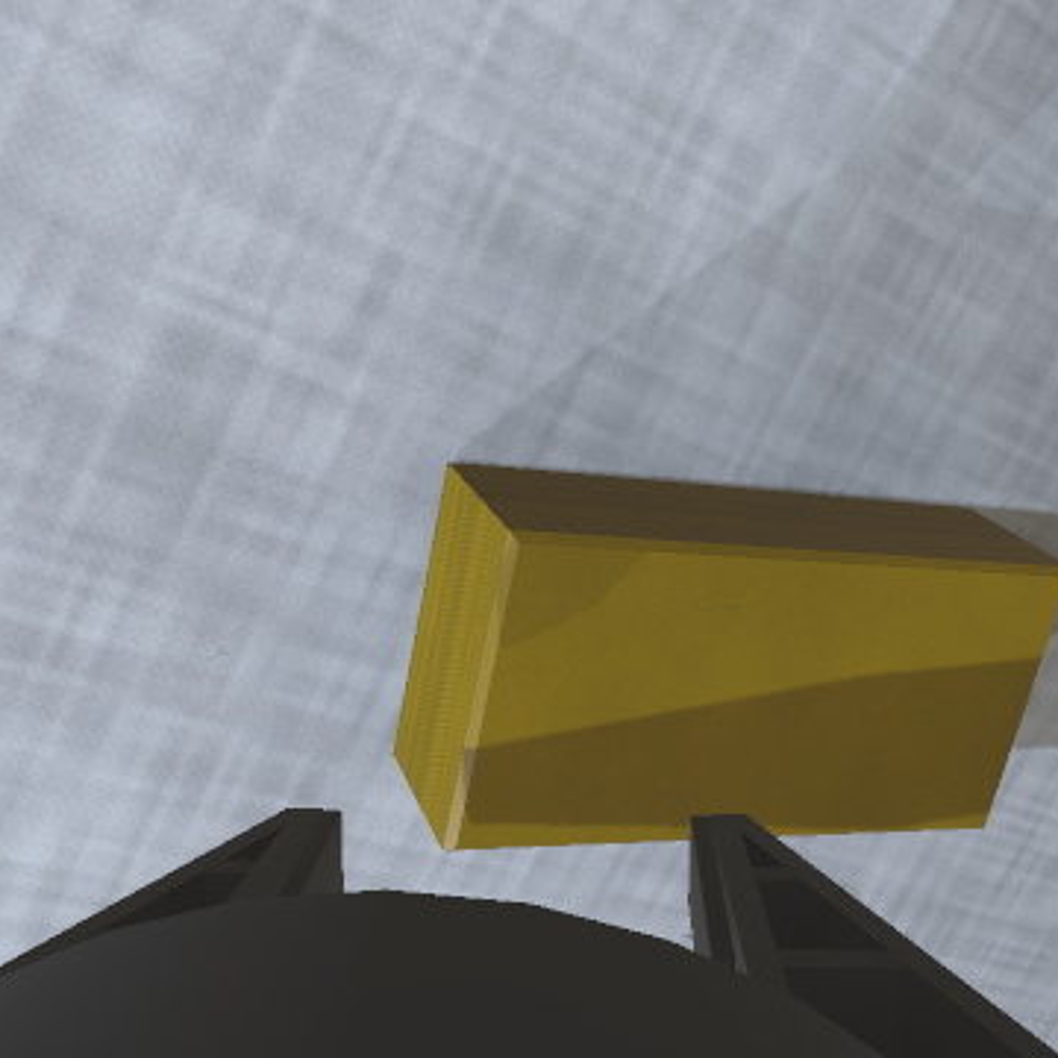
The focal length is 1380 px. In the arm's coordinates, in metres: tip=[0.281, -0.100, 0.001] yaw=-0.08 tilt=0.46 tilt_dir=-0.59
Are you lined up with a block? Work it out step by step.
Block: pixel (712, 659)
Where the gripper would land: (397, 654)
Error right in the picture ~ 0.038 m
Error up in the picture ~ 0.006 m
Picture right, in the arm's axes = (cos(yaw), sin(yaw)) = (cos(-0.08), sin(-0.08)) = (0.997, -0.080)
Picture up, in the arm's axes = (-sin(yaw), cos(yaw)) = (0.080, 0.997)
Move = error right * picture right + error up * picture up = 0.038 * (0.997, -0.080) + 0.006 * (0.080, 0.997) = (0.038, 0.003) m
Goal = tip + move = (0.281, -0.100) + (0.038, 0.003) = (0.319, -0.097) m
Distance to move = sqrt(0.038**2 + 0.003**2) = 0.038 m
Lined up (within 0.02 m)? 0.038 >= 0.02, so no
